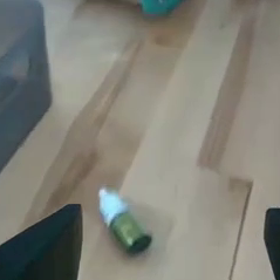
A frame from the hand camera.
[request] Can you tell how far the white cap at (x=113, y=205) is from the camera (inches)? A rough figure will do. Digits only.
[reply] 10
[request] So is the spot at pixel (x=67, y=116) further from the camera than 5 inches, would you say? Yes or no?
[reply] yes
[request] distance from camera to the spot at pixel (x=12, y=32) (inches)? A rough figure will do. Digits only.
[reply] 12
